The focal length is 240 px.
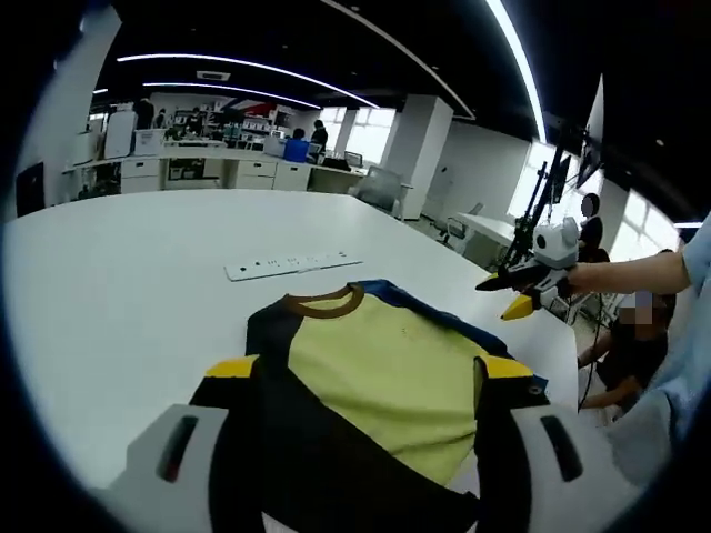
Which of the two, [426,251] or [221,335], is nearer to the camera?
[221,335]

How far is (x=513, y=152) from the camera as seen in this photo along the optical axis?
377.0 centimetres

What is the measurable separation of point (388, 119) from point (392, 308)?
5.822m

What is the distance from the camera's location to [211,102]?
13.869 feet

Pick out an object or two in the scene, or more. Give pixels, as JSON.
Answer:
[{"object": "white worktop", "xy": [122, 278]}]

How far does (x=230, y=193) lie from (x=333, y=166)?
2.125 metres

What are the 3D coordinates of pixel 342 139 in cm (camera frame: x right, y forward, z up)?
(-67.1, 581.7, 331.1)

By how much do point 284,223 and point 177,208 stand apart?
34.2 cm

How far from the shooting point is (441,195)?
4.937 meters

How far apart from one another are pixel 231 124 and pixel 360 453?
611.1 cm

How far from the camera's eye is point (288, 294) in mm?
340

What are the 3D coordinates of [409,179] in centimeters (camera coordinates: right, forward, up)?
(78.8, 415.0, 150.4)

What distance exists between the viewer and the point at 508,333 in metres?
0.417

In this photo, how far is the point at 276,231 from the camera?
21.47 inches

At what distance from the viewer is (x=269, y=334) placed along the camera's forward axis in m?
0.257

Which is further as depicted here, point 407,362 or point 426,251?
point 426,251

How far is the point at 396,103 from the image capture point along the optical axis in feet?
15.269

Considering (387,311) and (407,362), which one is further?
(387,311)
